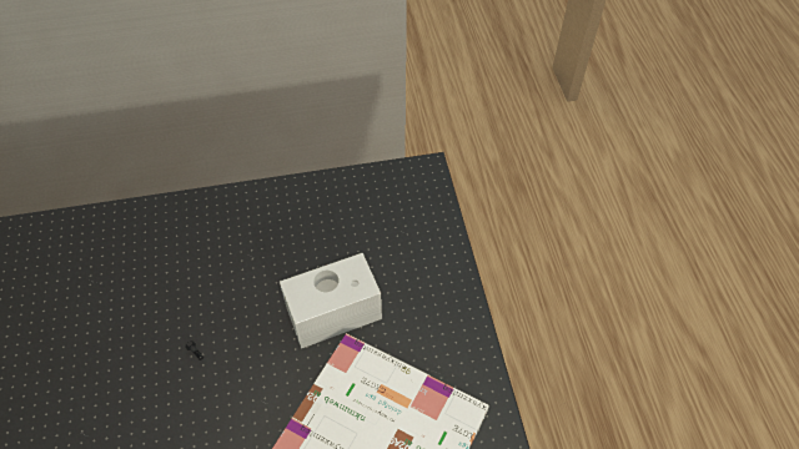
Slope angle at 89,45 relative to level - 90°
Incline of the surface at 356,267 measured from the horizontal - 0°
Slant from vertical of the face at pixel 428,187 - 90°
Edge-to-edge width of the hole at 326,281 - 2.7 cm
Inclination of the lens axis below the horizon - 56°
